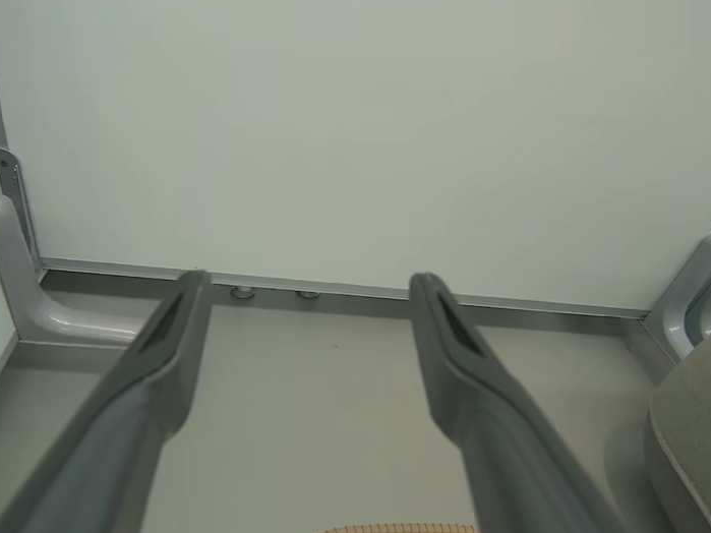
The depth of the surface at (660, 320) exceeds that of the surface at (646, 105) by 217 mm.
The real-world distance between the surface at (376, 443) and the surface at (141, 51) is approximately 536 mm.
The surface at (404, 61) is at a depth of 546 mm.
distance from the surface at (271, 139) to the surface at (694, 303) is roughly 731 mm
Along the camera's viewing axis, the surface at (141, 51) is 491 mm out.
